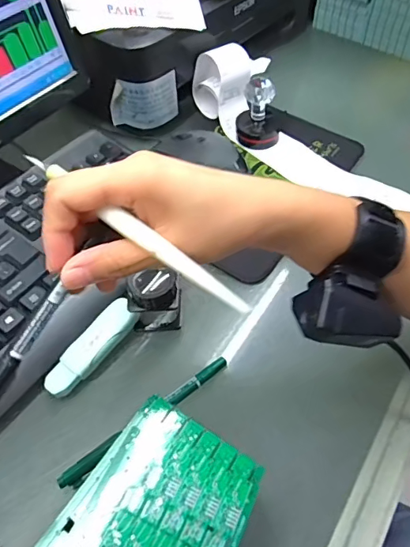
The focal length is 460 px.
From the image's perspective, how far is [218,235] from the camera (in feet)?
0.82

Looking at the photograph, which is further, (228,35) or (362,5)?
(362,5)

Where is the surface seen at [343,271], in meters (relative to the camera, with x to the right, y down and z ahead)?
(0.087, -0.002, 0.283)

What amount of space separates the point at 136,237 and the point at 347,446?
23.3 cm

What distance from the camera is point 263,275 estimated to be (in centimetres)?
43.0

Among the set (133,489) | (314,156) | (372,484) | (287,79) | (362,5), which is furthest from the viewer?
(287,79)

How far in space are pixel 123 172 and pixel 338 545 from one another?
27.7cm

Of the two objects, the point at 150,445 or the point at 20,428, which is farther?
the point at 20,428

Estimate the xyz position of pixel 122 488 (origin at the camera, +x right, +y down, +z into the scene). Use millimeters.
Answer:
(-47, 125, 295)

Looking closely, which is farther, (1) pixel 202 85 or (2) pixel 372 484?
(1) pixel 202 85

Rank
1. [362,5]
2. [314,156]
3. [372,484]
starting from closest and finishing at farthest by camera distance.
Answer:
1. [372,484]
2. [314,156]
3. [362,5]

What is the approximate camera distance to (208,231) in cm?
24.7

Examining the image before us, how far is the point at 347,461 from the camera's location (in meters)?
0.35

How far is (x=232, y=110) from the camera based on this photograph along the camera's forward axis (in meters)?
0.55

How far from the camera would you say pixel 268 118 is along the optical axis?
0.56 metres

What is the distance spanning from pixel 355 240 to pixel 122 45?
344 mm

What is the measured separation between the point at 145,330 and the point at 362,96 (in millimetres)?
567

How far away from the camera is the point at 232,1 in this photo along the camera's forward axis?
54.5 centimetres

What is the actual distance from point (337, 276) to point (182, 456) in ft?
0.48

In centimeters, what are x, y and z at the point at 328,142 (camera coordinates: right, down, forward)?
(15.0, -16.0, 54.0)

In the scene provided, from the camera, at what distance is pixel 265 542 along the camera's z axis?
32.2 centimetres

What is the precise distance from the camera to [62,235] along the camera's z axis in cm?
24.6

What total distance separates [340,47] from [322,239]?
22.85 inches
